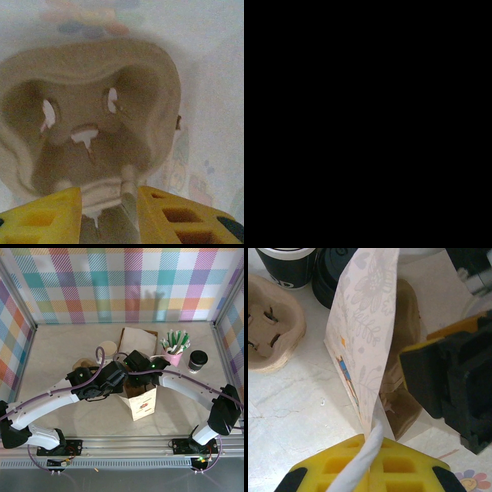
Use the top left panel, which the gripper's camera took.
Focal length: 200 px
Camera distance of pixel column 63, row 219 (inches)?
2.4 inches.
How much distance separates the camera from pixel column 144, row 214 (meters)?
0.077 meters.
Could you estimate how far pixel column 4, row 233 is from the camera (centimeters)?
5.4 centimeters.
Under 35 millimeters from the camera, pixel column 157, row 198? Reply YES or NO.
NO.
